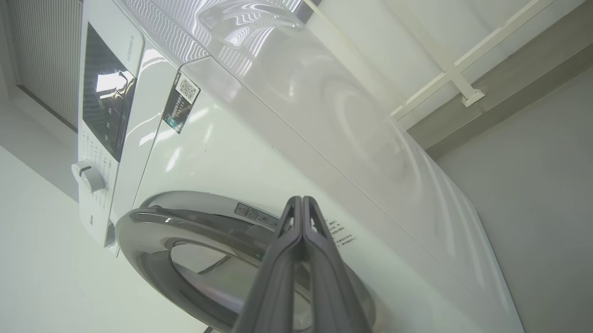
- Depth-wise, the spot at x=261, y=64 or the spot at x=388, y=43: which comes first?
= spot at x=261, y=64
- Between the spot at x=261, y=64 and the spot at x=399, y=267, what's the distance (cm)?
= 27.2
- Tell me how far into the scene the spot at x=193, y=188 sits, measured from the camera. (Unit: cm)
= 28.4
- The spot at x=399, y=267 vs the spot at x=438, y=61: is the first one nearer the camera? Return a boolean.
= true
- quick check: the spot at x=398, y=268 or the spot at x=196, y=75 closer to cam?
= spot at x=196, y=75
